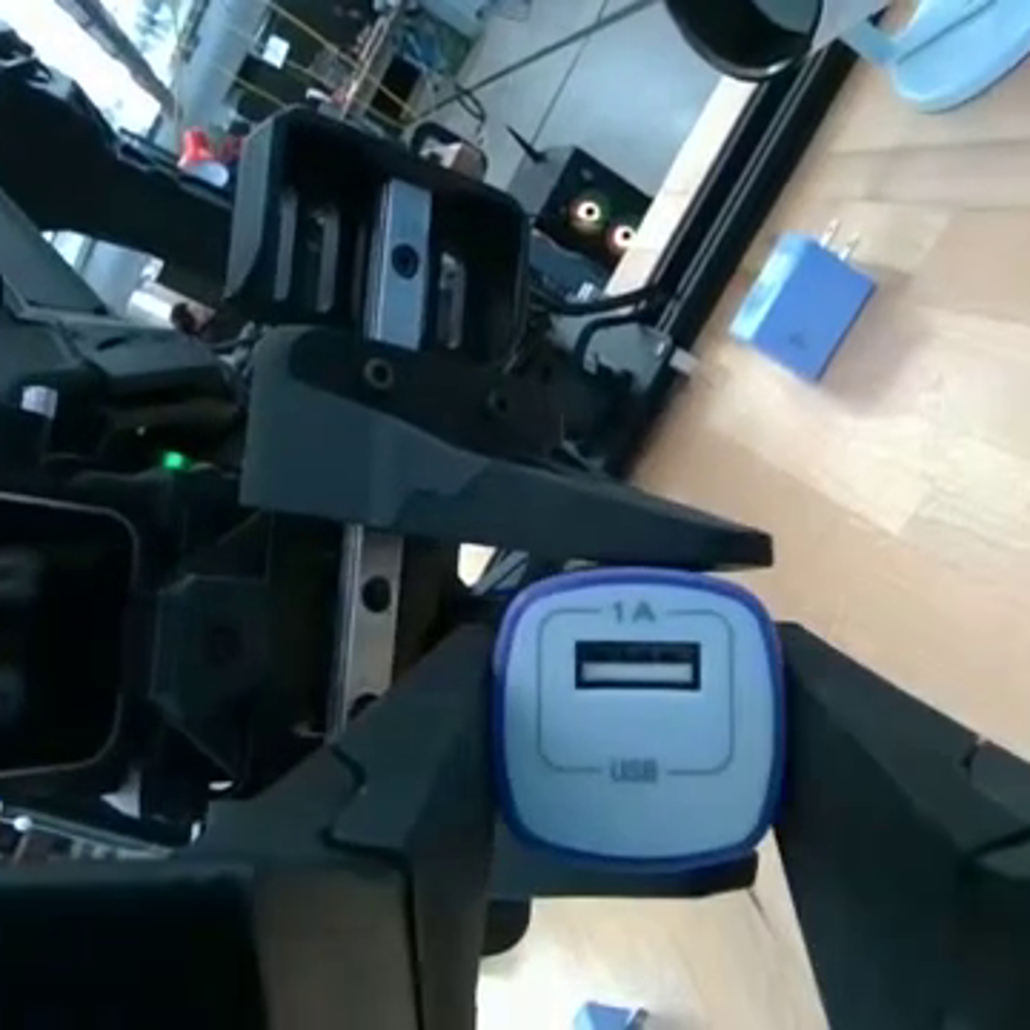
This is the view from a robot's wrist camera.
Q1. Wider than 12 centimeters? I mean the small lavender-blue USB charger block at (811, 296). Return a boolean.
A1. false

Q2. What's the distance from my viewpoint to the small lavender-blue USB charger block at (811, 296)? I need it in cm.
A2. 43.7 centimeters

